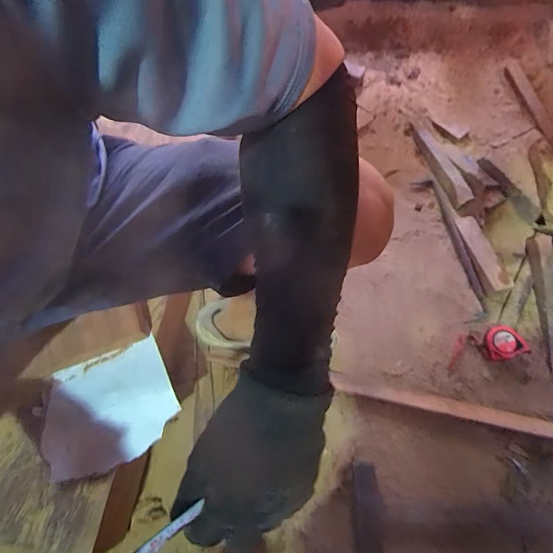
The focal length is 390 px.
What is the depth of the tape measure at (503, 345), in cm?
78.4
